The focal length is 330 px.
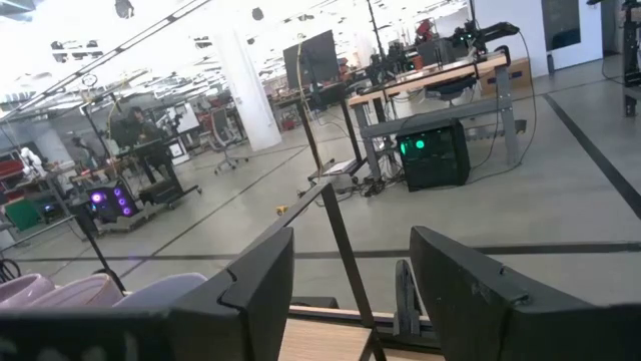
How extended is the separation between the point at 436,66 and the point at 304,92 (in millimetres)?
1209

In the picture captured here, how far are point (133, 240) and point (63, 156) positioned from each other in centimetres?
197.4

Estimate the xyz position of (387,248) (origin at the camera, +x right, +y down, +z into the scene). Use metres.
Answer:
(0.405, 0.413, 2.044)

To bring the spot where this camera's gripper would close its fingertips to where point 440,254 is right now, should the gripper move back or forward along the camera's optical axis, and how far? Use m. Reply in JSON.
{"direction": "back", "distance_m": 0.025}

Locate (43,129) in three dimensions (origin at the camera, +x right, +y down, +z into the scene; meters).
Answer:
(-3.876, -0.727, 4.472)

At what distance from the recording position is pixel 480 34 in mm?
2582

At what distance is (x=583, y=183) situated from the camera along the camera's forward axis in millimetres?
2035

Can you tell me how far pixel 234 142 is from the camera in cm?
526.5

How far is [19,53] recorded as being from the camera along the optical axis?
4.21 m

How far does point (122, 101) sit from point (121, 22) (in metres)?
1.07

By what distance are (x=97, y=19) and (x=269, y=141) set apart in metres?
2.83

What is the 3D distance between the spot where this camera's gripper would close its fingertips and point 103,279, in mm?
279

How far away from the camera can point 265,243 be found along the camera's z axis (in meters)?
0.09

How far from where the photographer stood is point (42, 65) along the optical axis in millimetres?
4314

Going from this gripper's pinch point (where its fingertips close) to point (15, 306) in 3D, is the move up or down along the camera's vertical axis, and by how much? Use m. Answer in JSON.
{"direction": "down", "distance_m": 0.093}

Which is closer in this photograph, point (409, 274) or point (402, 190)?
point (409, 274)

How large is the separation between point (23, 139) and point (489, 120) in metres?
5.84

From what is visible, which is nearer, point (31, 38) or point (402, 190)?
point (402, 190)

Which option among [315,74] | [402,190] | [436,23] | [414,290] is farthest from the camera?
[436,23]

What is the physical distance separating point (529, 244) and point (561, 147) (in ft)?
4.53

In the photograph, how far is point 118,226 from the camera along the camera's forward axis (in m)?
4.28

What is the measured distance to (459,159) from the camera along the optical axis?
98.69 inches

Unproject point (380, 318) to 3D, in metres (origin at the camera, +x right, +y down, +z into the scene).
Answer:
(0.052, 0.124, 0.295)

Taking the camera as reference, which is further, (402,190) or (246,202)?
(246,202)

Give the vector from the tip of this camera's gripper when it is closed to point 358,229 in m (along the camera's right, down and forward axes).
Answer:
(0.249, 0.325, 2.285)

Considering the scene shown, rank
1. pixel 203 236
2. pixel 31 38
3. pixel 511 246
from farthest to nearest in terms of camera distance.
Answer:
pixel 31 38 > pixel 203 236 > pixel 511 246

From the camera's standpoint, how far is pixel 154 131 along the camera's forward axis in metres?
4.61
